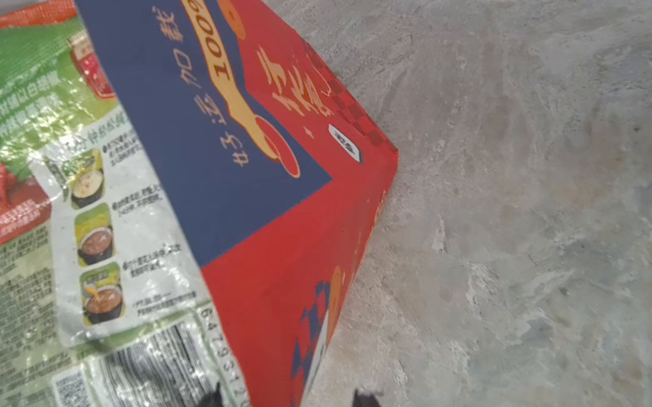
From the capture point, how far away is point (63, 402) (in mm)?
122

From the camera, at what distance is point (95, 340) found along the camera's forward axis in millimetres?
121

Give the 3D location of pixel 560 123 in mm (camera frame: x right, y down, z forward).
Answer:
(160, -53, 304)

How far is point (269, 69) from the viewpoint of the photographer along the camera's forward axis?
146mm

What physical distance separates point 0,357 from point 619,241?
0.327 meters

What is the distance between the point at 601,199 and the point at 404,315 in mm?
147

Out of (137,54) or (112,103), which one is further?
(112,103)

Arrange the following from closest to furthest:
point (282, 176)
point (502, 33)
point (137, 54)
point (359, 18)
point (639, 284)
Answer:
point (137, 54)
point (282, 176)
point (639, 284)
point (502, 33)
point (359, 18)

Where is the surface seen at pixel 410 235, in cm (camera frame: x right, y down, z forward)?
(5.9, 2.1, 31.5)

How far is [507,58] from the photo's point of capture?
0.320 m

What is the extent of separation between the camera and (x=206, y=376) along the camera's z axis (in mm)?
116

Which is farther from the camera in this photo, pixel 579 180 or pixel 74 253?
pixel 579 180

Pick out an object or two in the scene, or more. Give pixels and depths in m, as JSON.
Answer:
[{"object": "barcode", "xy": [149, 381], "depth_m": 0.118}, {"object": "green packet", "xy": [13, 141], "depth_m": 0.124}]

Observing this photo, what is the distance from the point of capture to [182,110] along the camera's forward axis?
0.093m

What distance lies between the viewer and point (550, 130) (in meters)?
0.305

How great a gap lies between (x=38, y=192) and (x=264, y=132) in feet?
0.247

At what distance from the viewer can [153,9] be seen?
0.332 ft

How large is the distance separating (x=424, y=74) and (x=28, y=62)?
0.909 ft
